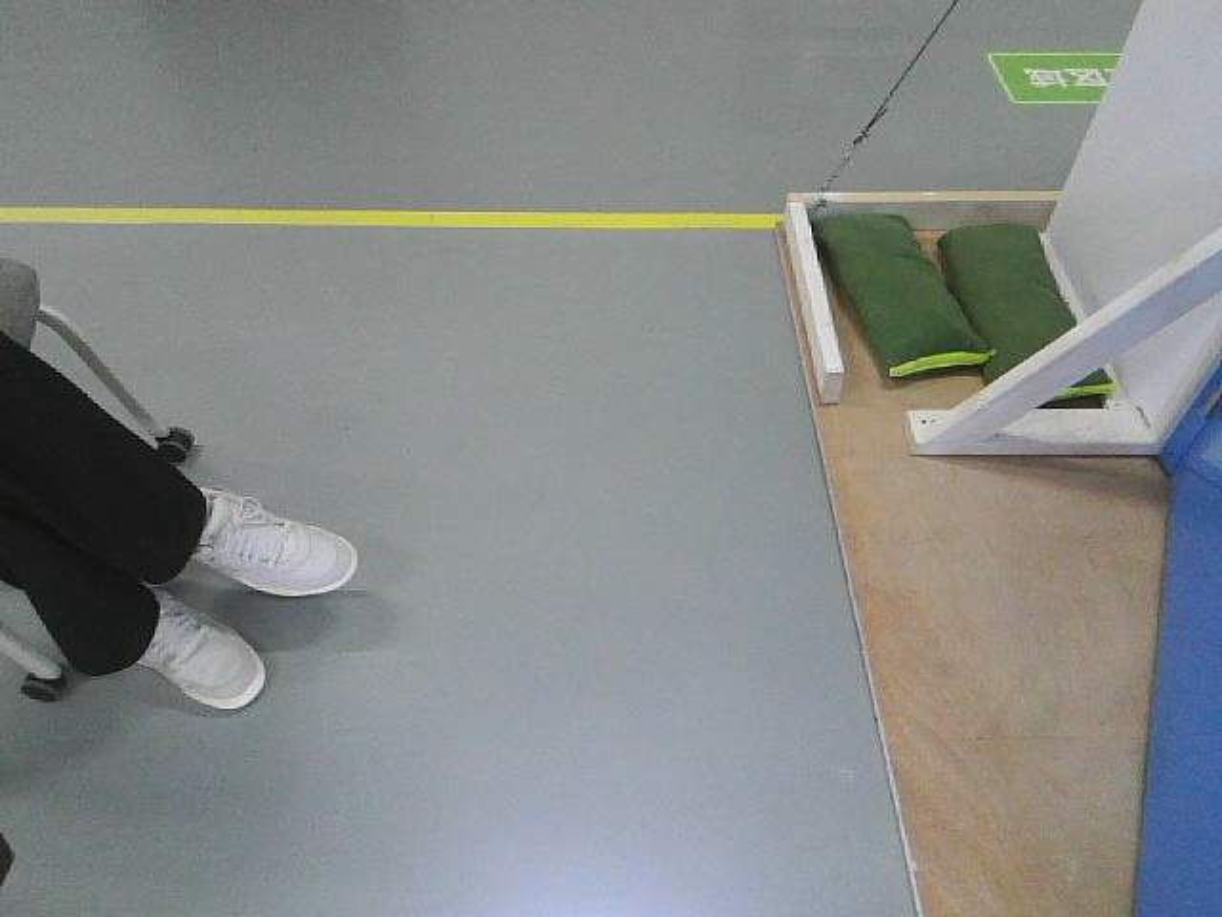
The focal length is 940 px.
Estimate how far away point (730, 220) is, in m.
2.115
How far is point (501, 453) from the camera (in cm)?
167.5
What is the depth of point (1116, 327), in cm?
140.9
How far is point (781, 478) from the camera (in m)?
1.630
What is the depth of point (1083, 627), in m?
1.414
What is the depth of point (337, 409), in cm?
175.5
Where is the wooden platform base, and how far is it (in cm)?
(1012, 597), 147.4 cm
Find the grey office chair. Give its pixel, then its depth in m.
(23, 318), 1.285 m
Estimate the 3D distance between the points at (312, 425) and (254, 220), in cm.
70.4
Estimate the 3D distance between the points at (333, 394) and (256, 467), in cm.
20.0
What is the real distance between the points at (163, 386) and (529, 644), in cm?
93.5
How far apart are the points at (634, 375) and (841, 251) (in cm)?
51.5
